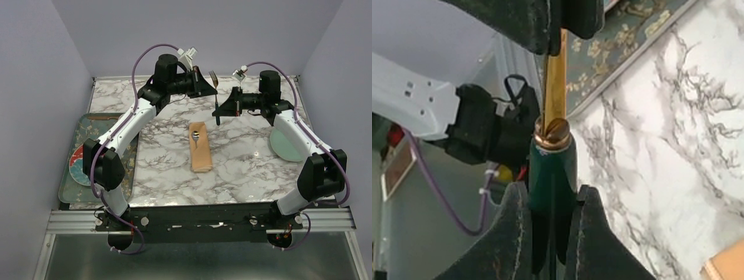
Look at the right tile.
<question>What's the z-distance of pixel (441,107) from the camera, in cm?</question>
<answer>57.0 cm, roughly.</answer>
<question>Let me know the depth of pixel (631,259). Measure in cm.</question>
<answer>It's 8.9 cm away.</answer>
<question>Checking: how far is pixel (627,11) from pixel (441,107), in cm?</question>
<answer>I'd say 24.9 cm.</answer>
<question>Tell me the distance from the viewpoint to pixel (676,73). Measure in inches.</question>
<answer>It's about 20.0 in away.</answer>
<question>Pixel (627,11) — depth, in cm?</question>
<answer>I'd estimate 59.3 cm.</answer>
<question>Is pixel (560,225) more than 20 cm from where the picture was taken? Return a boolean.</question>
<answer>false</answer>
